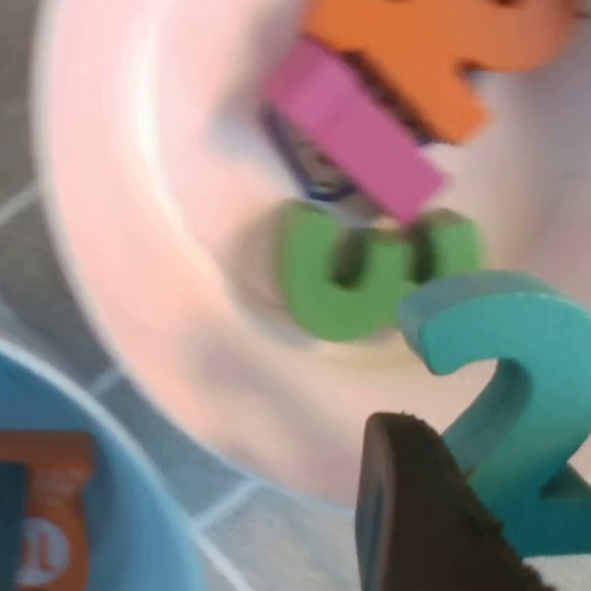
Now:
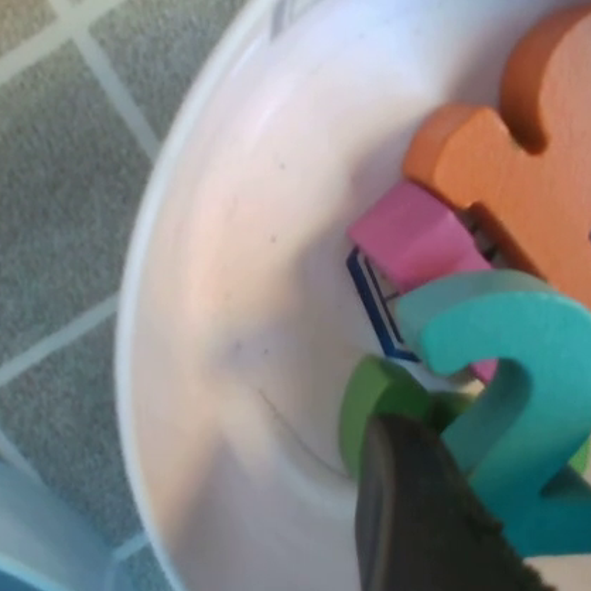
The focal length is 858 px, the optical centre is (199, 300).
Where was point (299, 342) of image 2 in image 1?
[226, 189]
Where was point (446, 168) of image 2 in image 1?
[328, 17]
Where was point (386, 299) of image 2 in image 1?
[298, 146]
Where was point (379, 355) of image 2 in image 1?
[300, 199]
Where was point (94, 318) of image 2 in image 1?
hidden
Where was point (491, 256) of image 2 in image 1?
[383, 99]
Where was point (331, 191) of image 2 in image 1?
[241, 50]
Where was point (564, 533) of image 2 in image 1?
moved
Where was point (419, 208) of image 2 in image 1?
[310, 56]
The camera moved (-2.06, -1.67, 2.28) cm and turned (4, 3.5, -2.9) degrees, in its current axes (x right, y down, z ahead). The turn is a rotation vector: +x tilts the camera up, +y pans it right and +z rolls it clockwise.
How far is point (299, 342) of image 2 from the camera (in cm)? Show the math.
Match in image 1: (226, 189)
Lens distortion: small
Corrected for the turn = (226, 189) rotated by (-4, -3.5, 2.9) degrees = (178, 250)
Parallax in x = 178 - 299 = -121 px
Pixels from centre = 178 - 199 = -21 px
Depth = (focal length · move right - pixels from centre · move ahead) / parallax = (858 · (-2.06) - (-21) · 2.28) / (-121) = (-1767.48 - (-47.88)) / (-121) = -1719.6 / (-121) = 14.2 cm
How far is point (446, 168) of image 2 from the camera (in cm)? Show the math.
Match in image 1: (328, 17)
Lens distortion: small
Corrected for the turn = (328, 17) rotated by (-4, -3.5, 2.9) degrees = (285, 89)
Parallax in x = 285 - 446 = -161 px
Pixels from centre = 285 - 199 = 86 px
Depth = (focal length · move right - pixels from centre · move ahead) / parallax = (858 · (-2.06) - 86 · 2.28) / (-161) = (-1767.48 - 196.08) / (-161) = -1963.56 / (-161) = 12.2 cm
